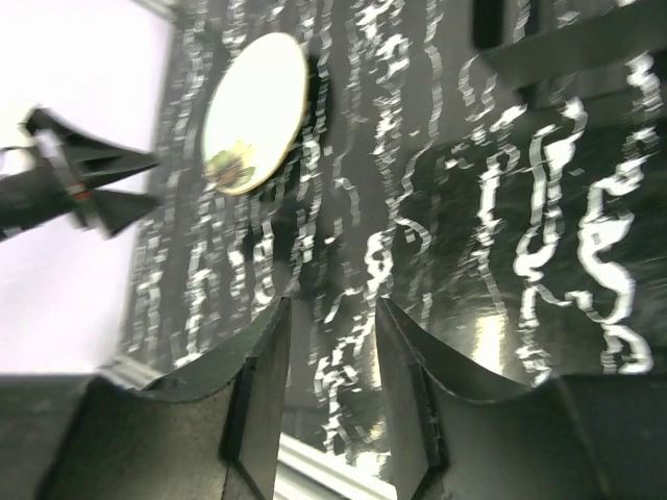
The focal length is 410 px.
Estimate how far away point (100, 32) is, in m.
0.754
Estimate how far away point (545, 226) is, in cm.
27.0
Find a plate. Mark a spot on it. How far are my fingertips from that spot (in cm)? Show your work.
Where the fingertips would meet: pixel (332, 307), depth ≈ 14.9 cm
Plate: pixel (255, 111), depth ≈ 51.1 cm
Forward = object depth − fingertip depth = 51.1 − 14.9 = 36.2 cm
Right of the fingertips ≈ -10.1 cm
Down from the fingertips ≈ -19.8 cm
Distance = √(forward² + right² + down²) = √(36.2² + (-10.1)² + (-19.8)²) = 42.5 cm
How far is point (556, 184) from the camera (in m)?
0.269
